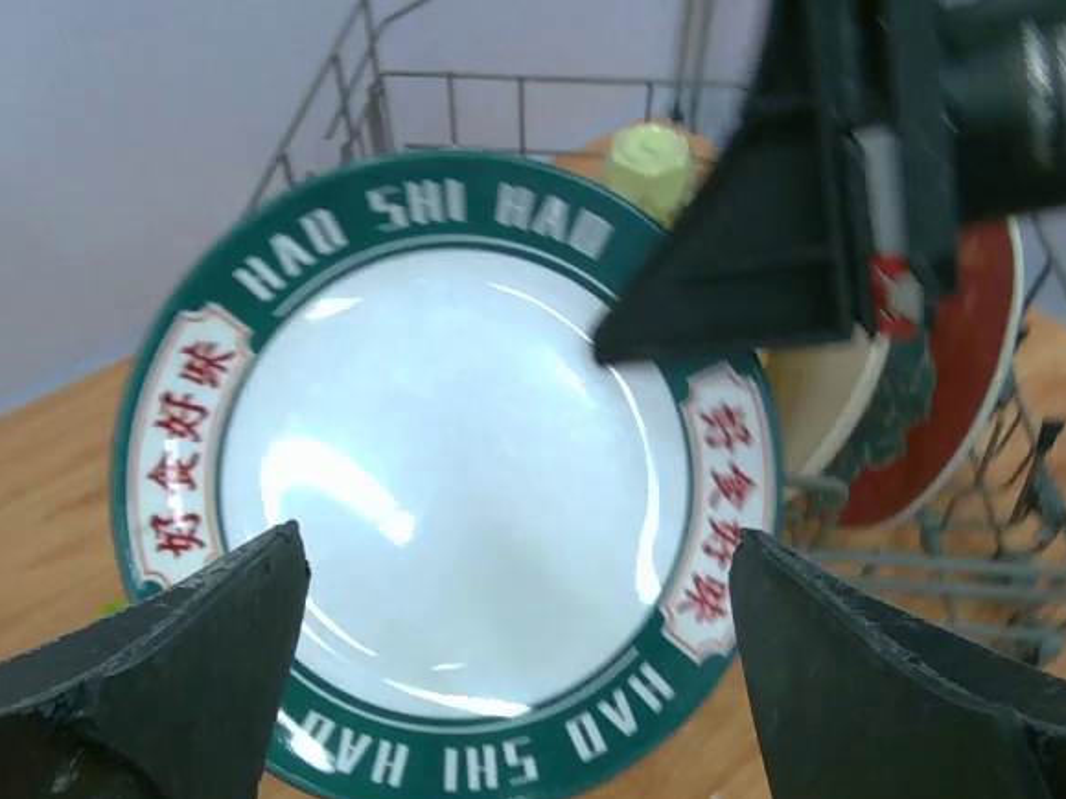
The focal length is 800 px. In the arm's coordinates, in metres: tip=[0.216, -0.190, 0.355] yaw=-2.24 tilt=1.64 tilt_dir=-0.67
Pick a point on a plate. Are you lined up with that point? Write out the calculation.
Plate: pixel (372, 396)
Going straight down, the gripper lands at: (523, 770)
Error right in the image ≈ -0.049 m
Error up in the image ≈ 0.096 m
Image right, in the arm's axes = (cos(yaw), sin(yaw)) = (cos(-2.24), sin(-2.24)) = (-0.620, -0.784)
Image up, in the arm's axes = (-sin(yaw), cos(yaw)) = (0.784, -0.620)
Move = error right × image right + error up × image up = -0.049 × (-0.620, -0.784) + 0.096 × (0.784, -0.620) = (0.106, -0.021) m
Target = tip + move = (0.216, -0.190) + (0.106, -0.021) = (0.322, -0.211) m
Distance to move = √(0.106² + (-0.021)²) = 0.108 m
Lined up (within 0.02 m)? 0.108 ≥ 0.02, so no
